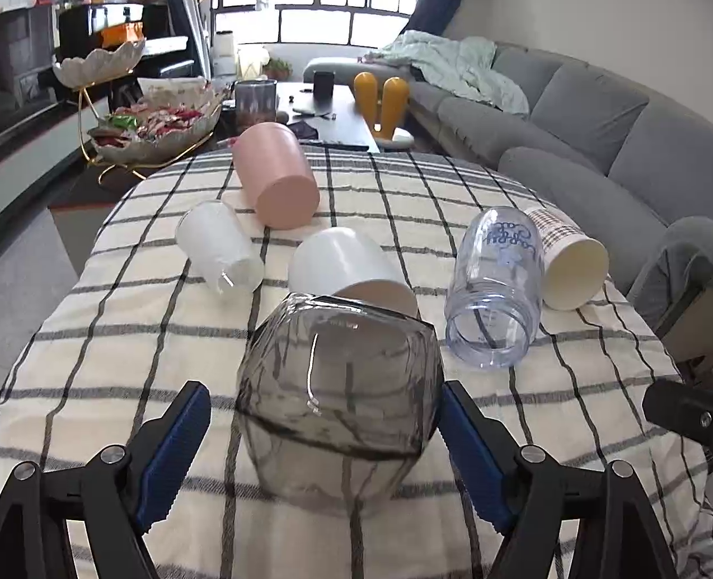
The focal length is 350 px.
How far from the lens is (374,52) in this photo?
232.7cm

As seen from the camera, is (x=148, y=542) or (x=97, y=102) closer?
(x=148, y=542)

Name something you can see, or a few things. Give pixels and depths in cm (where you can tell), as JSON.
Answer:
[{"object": "snack stand", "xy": [153, 127], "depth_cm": 52.5}, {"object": "smoky grey faceted glass cup", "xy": [338, 407]}, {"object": "grey sofa", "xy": [578, 122], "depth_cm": 128.6}]

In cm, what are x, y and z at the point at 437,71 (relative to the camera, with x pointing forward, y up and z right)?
(185.9, 140.2, 55.5)

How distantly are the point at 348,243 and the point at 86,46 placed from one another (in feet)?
8.21

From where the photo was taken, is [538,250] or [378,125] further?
[378,125]

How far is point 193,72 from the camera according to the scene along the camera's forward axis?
7.885 feet

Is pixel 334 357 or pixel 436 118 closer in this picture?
pixel 334 357

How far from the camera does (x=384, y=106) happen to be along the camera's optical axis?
47.99 inches

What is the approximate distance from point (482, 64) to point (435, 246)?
2.44 meters

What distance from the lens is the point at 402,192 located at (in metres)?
0.39

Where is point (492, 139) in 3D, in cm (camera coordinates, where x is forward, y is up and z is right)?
(113.5, 55.9, 52.0)

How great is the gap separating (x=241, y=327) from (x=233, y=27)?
486.7 centimetres

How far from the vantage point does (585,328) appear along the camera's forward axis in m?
0.26

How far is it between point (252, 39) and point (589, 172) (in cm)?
438.4

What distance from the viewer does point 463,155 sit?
141.2cm

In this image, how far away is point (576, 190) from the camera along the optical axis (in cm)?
78.4

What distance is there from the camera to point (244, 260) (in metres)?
0.21
